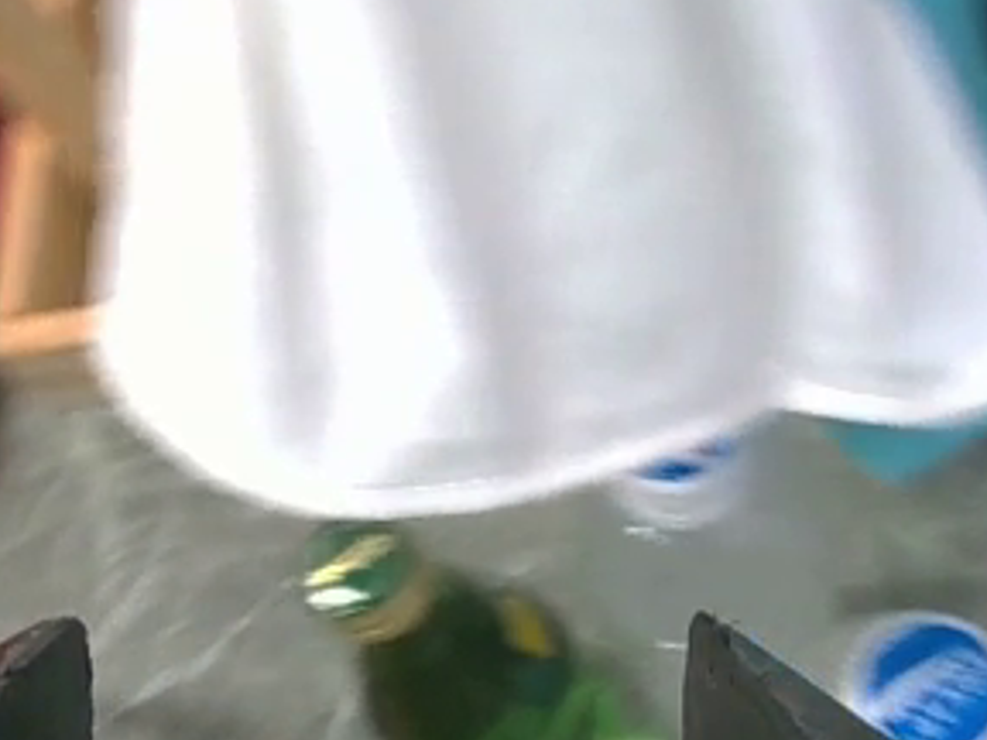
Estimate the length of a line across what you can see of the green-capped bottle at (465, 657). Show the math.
True span ≈ 5.7 cm
Edges: (373, 729), (539, 601)
Span in pixels = √((539 − 373)² + (729 − 601)²) = 210 px
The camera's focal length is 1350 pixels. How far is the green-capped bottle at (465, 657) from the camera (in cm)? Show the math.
Distance from the camera = focal length × true span / span in pixels = 1350 × 5.7 / 210 = 36.6 cm
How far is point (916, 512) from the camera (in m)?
0.46
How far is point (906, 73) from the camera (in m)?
0.15
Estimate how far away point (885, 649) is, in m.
0.24
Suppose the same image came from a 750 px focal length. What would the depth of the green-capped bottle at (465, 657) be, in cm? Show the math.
Distance from the camera = focal length × true span / span in pixels = 750 × 5.7 / 210 = 20.4 cm
